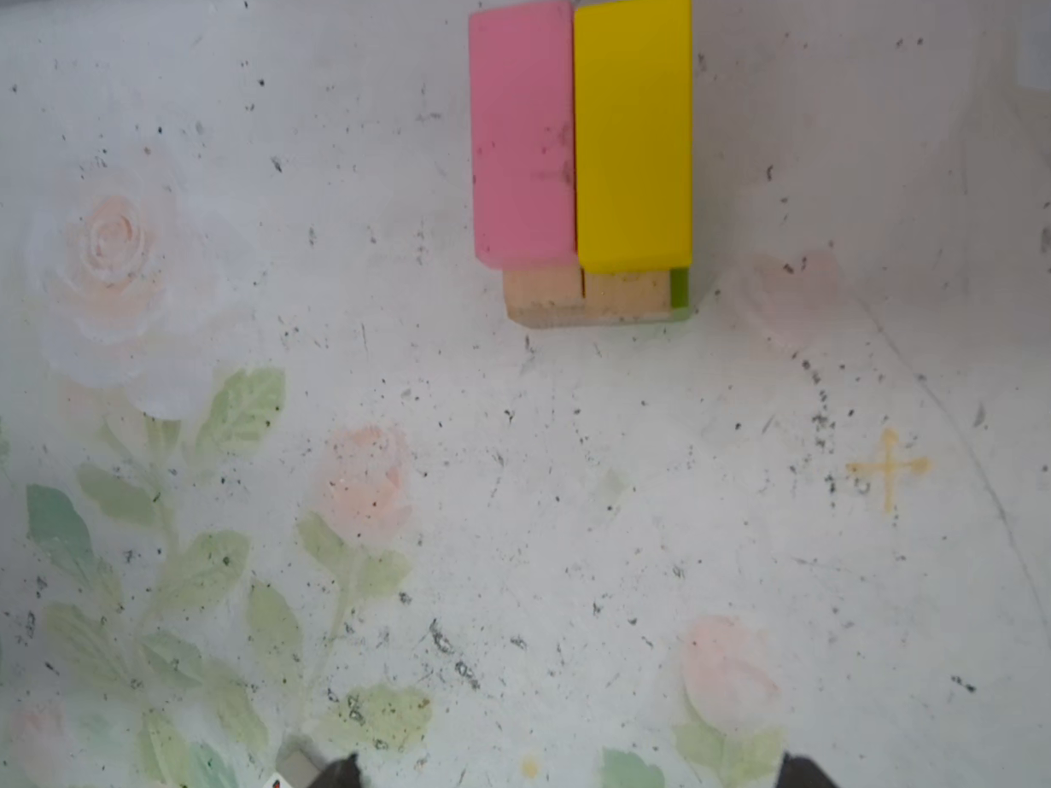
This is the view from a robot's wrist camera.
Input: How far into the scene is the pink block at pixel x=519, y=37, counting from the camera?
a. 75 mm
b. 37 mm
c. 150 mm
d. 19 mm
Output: c.
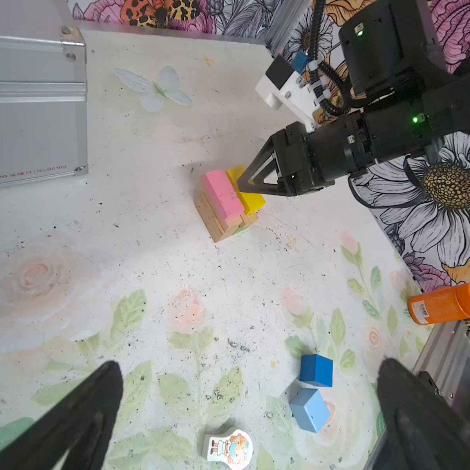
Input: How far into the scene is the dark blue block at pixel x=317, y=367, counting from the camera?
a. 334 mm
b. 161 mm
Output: a.
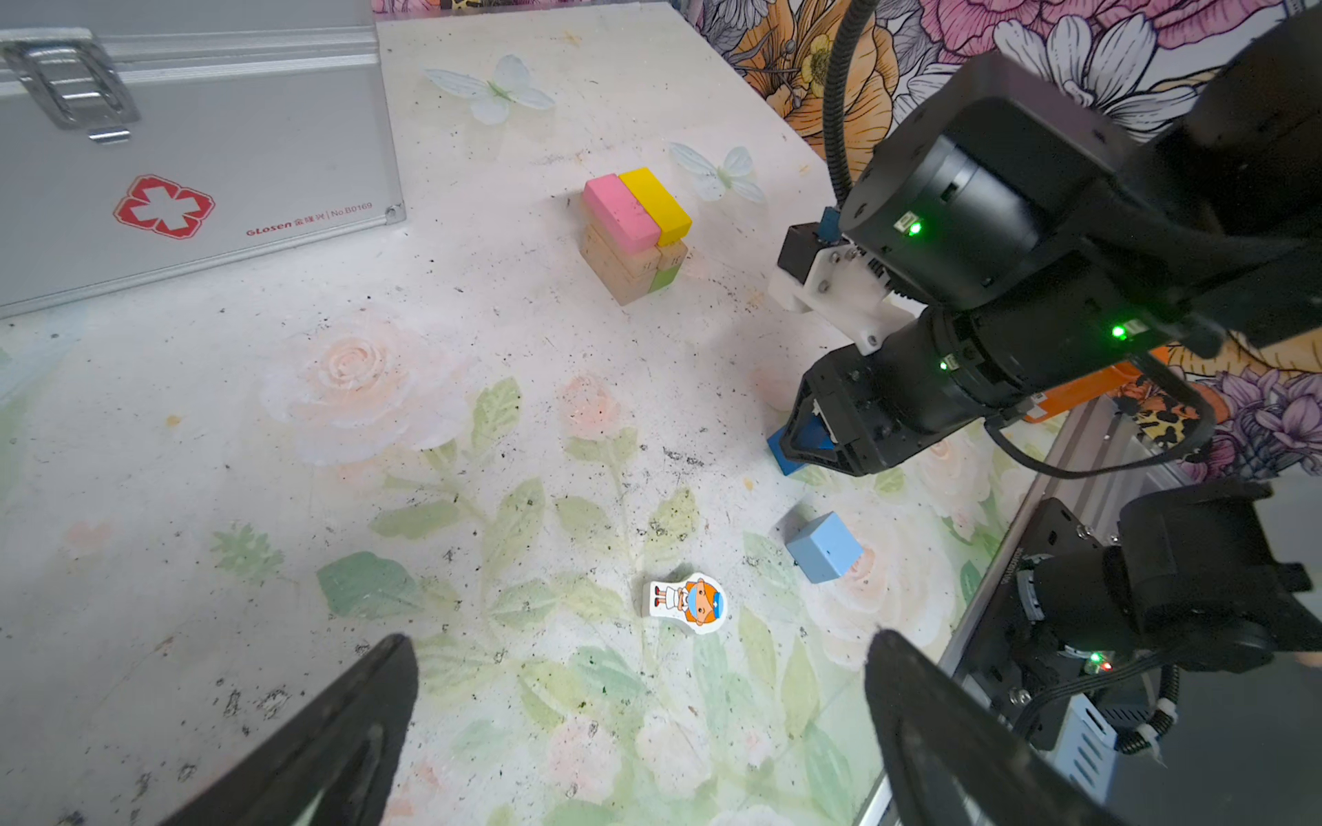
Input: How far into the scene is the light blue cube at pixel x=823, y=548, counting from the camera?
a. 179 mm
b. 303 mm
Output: b.
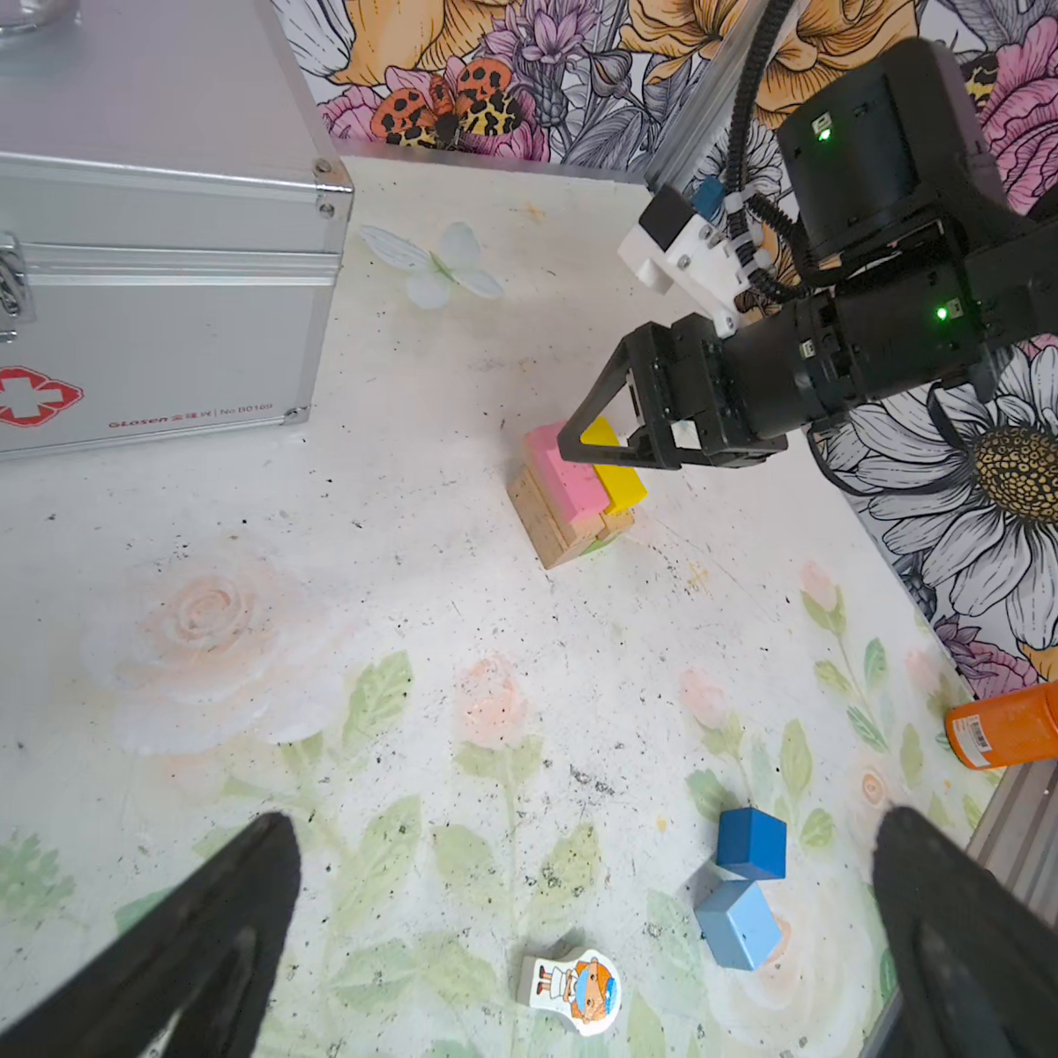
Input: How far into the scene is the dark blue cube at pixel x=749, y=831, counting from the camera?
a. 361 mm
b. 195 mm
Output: a.
